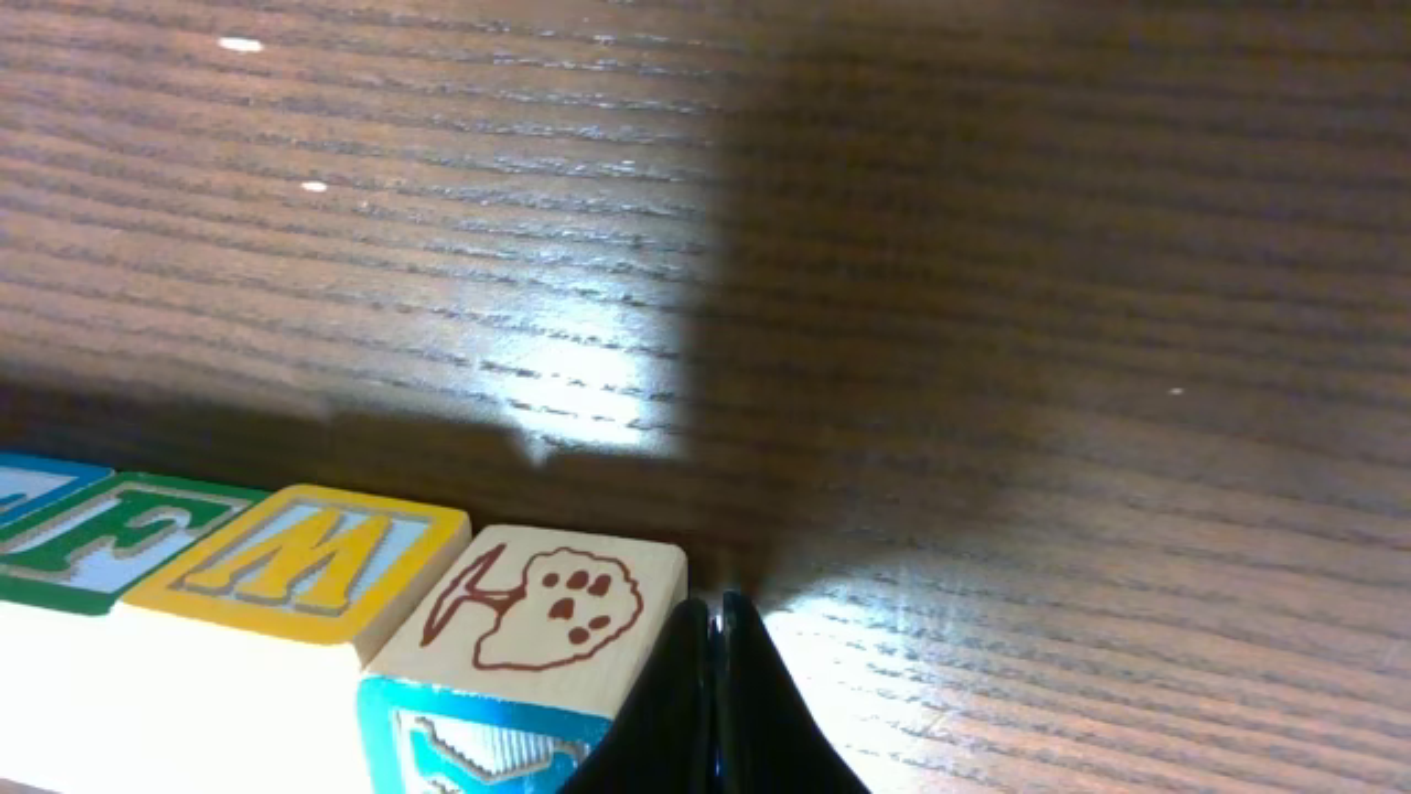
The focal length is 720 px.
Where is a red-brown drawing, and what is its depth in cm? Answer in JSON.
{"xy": [569, 607], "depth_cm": 8.8}
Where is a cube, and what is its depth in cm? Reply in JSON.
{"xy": [256, 625], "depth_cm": 8.1}
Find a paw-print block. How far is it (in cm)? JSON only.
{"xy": [501, 673], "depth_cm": 8.0}
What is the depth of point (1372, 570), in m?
0.08
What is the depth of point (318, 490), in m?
0.10
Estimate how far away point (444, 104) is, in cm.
8.3
